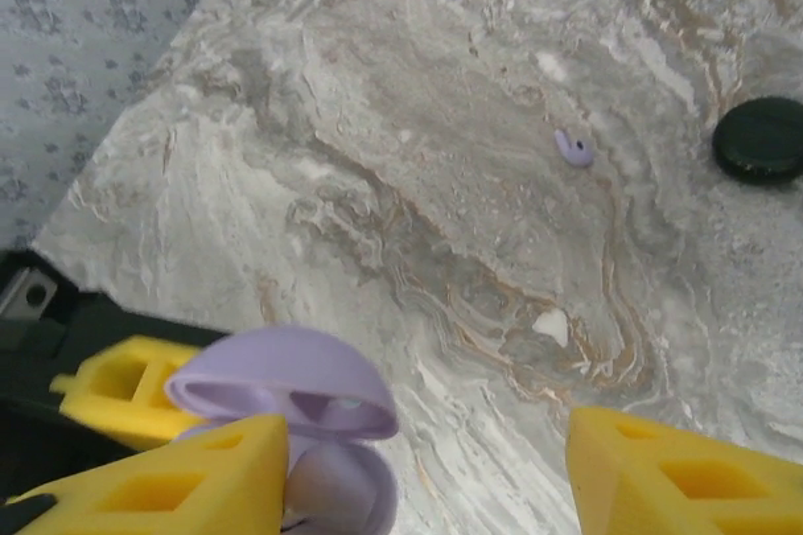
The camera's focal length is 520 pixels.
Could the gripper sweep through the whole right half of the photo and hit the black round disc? yes
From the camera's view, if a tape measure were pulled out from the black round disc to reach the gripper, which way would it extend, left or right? left
